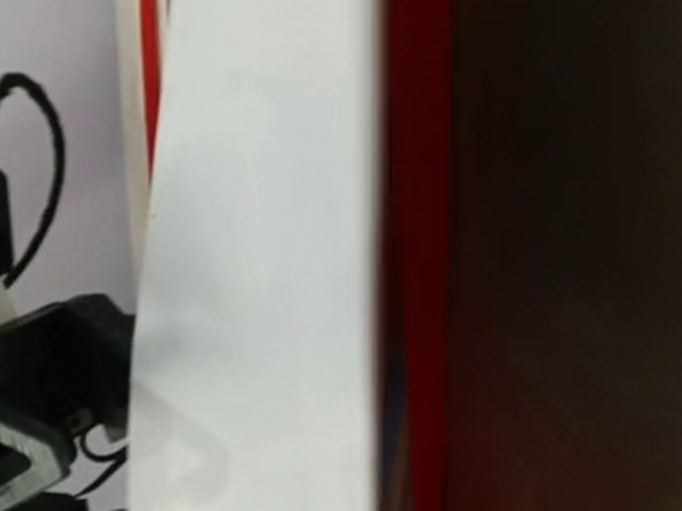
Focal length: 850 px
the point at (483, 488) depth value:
0.18 m
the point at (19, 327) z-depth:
0.35 m
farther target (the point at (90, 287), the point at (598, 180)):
The point at (90, 287)
